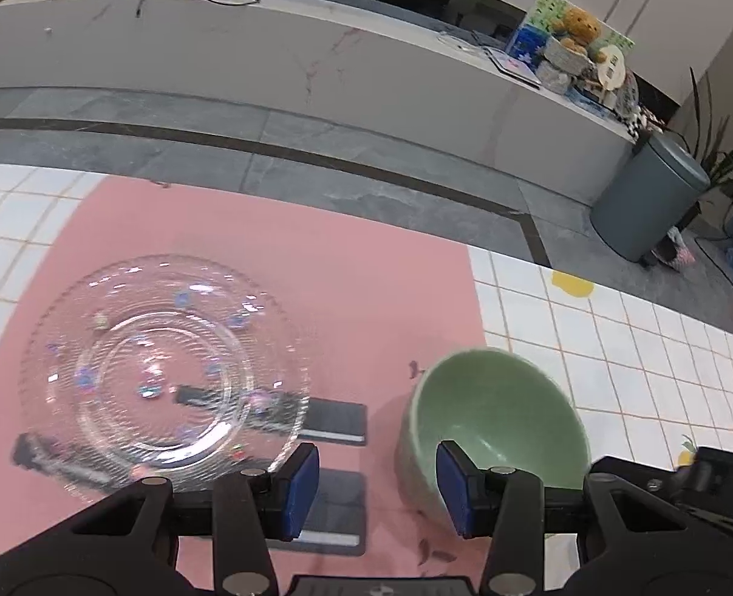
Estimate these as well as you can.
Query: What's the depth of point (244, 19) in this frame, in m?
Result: Its depth is about 1.006 m.
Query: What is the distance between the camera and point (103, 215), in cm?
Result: Estimated at 27.6 cm.
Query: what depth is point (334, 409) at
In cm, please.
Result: Point (334, 409) sits about 23.5 cm away.
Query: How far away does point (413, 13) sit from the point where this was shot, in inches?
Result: The depth is 50.4 in.
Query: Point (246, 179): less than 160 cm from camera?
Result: yes
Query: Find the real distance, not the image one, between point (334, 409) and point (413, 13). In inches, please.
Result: Somewhere around 57.3 in.
